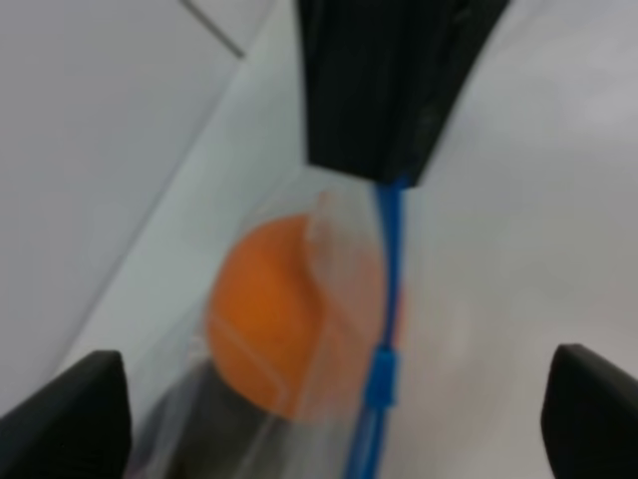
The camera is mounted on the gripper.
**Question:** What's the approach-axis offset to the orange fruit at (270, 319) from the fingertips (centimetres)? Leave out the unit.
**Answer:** 10.8

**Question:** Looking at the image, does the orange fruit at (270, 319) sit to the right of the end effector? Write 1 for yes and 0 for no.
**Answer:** 0

